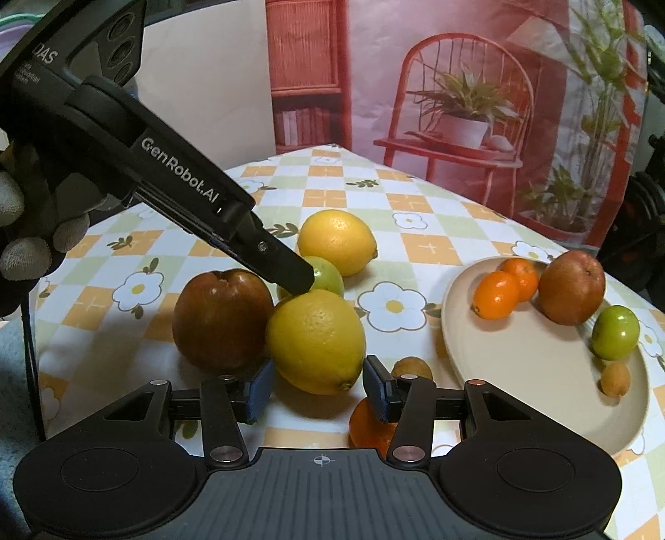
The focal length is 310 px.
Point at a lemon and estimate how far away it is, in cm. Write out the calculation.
Position in the image: (315, 334)
Edges: (301, 294), (334, 394)
Size in the image = sqrt((334 - 301)^2 + (394 - 294)^2) = 105 px
True size ≈ 5.5 cm
Distance = focal length * true size / size in the image = 310 * 5.5 / 105 = 16.2 cm
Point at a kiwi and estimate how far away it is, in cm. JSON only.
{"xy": [412, 364], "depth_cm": 16.9}
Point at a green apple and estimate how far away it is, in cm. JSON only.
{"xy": [326, 276], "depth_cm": 20.8}
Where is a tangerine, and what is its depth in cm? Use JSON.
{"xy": [497, 291], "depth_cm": 20.2}
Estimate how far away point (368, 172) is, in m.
0.47
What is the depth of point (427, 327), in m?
0.22
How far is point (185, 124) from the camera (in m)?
1.03
